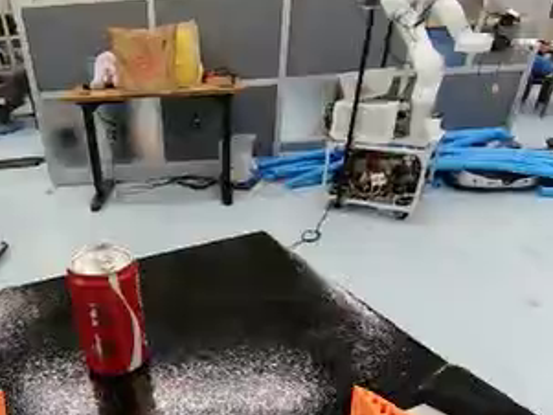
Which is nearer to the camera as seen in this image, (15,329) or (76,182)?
(15,329)

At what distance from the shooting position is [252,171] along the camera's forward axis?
10.886ft

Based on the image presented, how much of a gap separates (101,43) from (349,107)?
1597 millimetres

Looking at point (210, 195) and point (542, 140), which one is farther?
point (542, 140)

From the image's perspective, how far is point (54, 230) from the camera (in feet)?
8.272

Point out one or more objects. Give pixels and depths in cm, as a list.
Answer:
- low table (155, 92): 244.7 cm

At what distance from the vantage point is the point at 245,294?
0.480 m

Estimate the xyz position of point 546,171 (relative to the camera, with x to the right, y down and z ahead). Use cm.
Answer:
(163.7, -17.6, 325.6)

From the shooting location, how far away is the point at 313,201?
3125 millimetres

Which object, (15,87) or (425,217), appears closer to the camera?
(425,217)

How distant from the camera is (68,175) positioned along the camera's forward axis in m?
3.294

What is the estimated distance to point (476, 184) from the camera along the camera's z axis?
3306 mm

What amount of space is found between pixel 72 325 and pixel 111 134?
9.970ft

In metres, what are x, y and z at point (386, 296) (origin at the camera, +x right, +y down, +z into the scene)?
(0.475, 0.400, 2.041)

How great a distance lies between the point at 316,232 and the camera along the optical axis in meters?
2.653

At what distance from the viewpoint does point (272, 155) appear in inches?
138.16

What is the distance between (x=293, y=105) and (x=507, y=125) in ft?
5.474

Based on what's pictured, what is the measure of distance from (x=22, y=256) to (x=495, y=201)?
289.2cm
